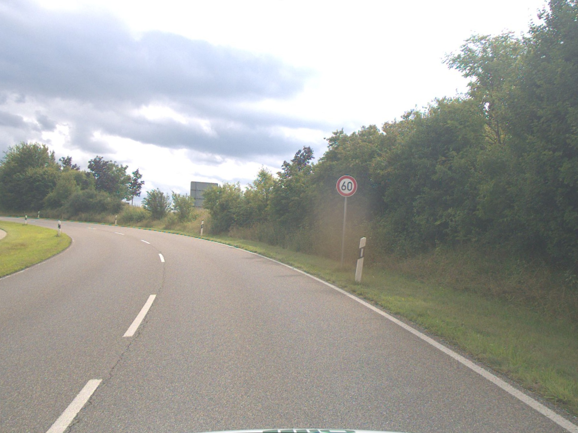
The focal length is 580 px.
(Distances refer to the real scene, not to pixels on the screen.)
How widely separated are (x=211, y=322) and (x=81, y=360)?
2.40m

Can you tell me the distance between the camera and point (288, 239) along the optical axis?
98.8 ft

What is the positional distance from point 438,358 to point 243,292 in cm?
583

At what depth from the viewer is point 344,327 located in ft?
26.3

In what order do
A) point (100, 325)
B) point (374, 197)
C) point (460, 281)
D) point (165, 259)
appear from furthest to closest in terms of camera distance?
point (374, 197), point (165, 259), point (460, 281), point (100, 325)

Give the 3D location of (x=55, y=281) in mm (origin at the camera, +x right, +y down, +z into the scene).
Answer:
(-5437, 1438, 13464)

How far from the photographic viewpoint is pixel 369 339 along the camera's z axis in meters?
7.20

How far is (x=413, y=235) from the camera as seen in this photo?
20.0m

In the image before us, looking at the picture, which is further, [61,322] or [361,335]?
[61,322]

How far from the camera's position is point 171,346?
22.3 feet

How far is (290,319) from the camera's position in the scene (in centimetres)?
865

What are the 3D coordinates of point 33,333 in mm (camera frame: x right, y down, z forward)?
(-3333, 1455, 7548)

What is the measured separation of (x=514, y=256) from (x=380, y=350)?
865cm

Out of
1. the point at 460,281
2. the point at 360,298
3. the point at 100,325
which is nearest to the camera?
the point at 100,325

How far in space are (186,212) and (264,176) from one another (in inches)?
715

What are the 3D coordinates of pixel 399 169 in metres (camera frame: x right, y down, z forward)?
(3.68, -1.52, 19.61)

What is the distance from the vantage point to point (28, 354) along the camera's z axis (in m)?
6.46

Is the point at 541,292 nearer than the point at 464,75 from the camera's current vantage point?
Yes

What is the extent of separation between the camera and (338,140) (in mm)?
23212

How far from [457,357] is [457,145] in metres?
11.9

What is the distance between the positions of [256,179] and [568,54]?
94.5ft

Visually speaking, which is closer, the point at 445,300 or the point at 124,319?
the point at 124,319

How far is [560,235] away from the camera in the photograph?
11.0 meters
